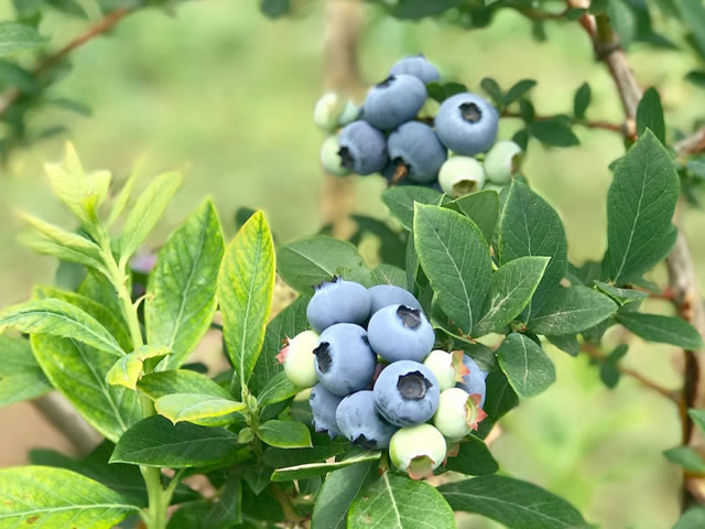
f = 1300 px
Question: How far is the unripe green berry at (501,162) from me, looking through this camera?
Answer: 362 millimeters.

Question: camera to the pale green berry at (418,450) distance pls
Answer: 271 millimeters.

Question: How distant is the spot at (442,269) from the ripe blue blueberry at (344,359)?
Answer: 30 millimeters.

Question: What's the depth of the spot at (131,377) in this frame?
Answer: 277 millimeters.

Question: Which is at a greater distance from the camera, the ripe blue blueberry at (344,359) or the blueberry cluster at (415,137)?
Answer: The blueberry cluster.

